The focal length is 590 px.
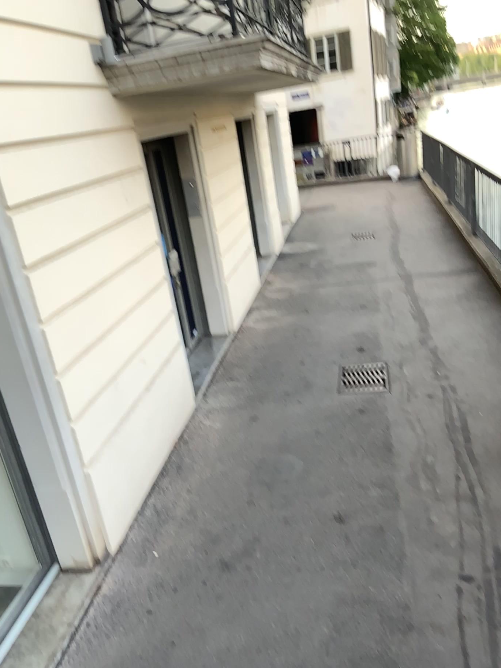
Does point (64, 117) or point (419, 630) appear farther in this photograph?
point (64, 117)

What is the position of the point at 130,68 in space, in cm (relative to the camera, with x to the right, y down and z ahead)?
(-75, -167, 370)

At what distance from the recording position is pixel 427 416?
4.18 meters

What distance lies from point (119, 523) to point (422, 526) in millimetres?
1715

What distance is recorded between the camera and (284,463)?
3911 mm

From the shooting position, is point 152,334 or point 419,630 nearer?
point 419,630

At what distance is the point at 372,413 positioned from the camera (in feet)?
14.3

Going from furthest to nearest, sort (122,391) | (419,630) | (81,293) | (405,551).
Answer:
(122,391)
(81,293)
(405,551)
(419,630)

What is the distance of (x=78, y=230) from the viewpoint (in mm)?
3258

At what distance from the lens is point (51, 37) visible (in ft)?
10.2

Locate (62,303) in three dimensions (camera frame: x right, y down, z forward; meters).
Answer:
(-0.97, -0.15, 3.05)

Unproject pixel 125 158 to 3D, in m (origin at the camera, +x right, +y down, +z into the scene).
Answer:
(-0.84, -1.18, 3.95)

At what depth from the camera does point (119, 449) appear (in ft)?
11.6

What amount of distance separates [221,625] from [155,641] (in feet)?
1.01

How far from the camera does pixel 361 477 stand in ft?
12.0

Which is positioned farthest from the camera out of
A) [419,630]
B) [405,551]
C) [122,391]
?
[122,391]

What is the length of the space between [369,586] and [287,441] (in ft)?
4.80

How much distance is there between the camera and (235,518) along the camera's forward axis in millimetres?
3437

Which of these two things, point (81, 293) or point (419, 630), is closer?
point (419, 630)

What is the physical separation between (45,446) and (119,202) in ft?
5.50

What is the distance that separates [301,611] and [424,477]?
1225 millimetres

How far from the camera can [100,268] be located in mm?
3487

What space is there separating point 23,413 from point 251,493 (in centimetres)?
148
